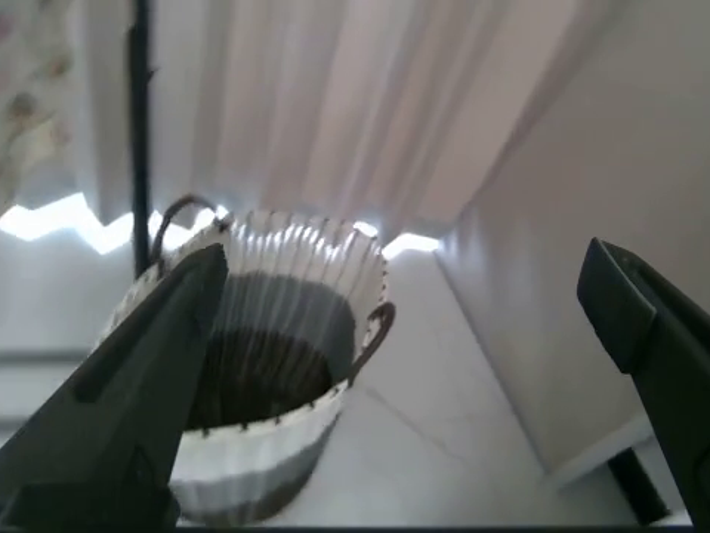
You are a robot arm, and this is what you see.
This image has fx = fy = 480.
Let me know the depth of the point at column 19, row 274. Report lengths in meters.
About 1.105 m.

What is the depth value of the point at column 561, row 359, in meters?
About 1.145 m.

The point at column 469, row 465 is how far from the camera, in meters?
About 1.114 m.

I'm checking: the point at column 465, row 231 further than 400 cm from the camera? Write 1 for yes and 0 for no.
0

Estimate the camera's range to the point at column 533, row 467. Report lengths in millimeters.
About 1165 mm.

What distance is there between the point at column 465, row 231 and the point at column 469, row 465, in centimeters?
About 72.0 cm.

